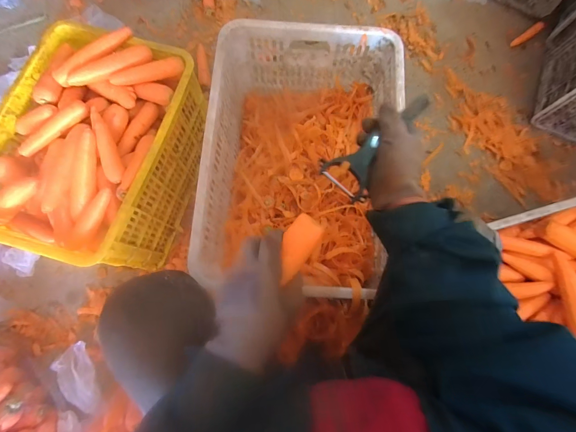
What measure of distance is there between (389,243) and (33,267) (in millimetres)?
1031

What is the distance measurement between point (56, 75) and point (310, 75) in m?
0.63

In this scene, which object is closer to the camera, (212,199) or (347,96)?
(212,199)

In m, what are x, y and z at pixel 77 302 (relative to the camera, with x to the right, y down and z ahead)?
(-0.631, 0.260, 0.855)

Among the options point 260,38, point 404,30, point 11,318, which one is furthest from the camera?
point 404,30

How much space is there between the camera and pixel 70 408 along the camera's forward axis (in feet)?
2.52

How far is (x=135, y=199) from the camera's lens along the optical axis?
616 mm

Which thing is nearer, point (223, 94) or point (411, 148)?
point (411, 148)

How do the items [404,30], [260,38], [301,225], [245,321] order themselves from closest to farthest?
[245,321], [301,225], [260,38], [404,30]

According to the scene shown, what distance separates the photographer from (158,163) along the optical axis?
2.249 feet

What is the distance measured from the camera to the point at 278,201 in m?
0.77

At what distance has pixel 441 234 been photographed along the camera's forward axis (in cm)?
29.7

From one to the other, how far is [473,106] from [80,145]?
1.20 metres

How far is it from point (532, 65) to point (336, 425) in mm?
1455

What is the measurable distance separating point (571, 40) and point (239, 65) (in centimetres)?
120.3

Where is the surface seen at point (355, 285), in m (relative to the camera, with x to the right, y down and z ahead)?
(0.126, 0.129, 0.532)

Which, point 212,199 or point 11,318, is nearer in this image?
point 212,199

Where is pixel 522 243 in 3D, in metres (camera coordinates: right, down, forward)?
(0.587, 0.069, 0.713)

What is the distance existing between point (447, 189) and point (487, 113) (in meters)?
0.36

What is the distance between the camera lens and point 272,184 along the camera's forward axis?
779 mm

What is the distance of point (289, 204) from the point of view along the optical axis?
77.0cm

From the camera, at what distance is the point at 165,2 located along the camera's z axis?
1185 millimetres

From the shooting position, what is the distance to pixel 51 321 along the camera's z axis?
0.83 metres
